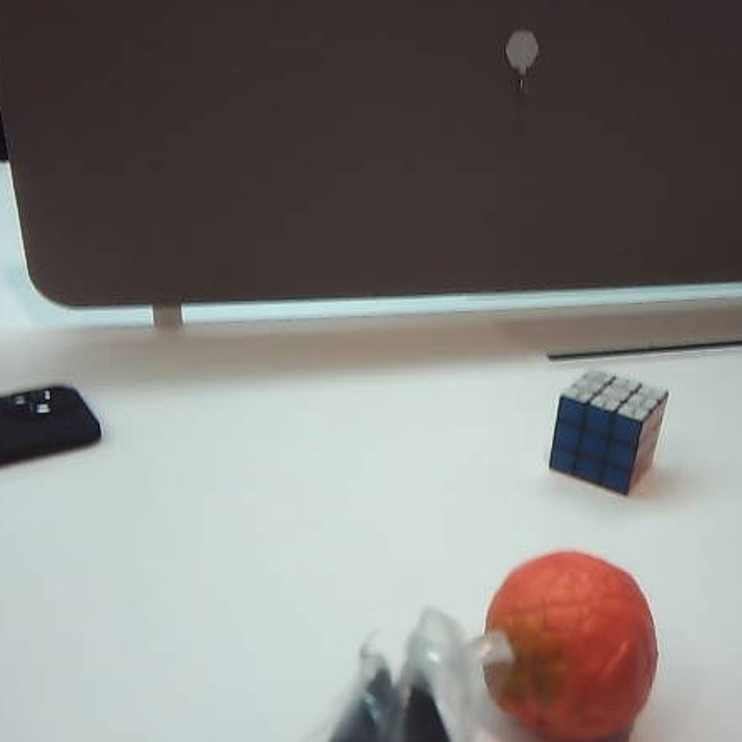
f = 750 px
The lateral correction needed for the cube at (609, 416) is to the right.
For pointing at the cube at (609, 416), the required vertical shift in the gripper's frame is down.
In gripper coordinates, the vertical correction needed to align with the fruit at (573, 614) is 13.3 cm down.
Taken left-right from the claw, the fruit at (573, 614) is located 4.7 cm right.
